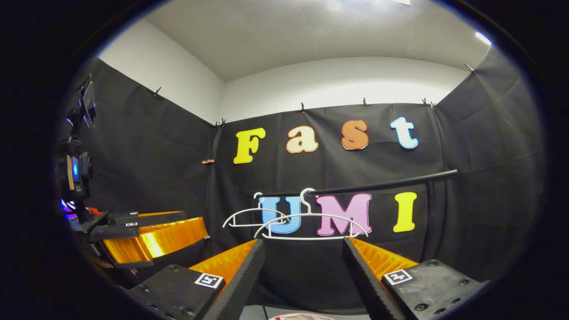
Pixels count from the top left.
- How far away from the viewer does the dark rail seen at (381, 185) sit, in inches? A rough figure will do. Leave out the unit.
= 13
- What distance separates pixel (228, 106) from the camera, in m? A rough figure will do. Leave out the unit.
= 2.09
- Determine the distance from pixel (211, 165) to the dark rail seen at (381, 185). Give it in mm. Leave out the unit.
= 1288
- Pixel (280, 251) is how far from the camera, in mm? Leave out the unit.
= 943
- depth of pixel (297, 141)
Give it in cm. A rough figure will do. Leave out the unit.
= 120
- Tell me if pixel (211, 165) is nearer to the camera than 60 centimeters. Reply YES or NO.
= NO
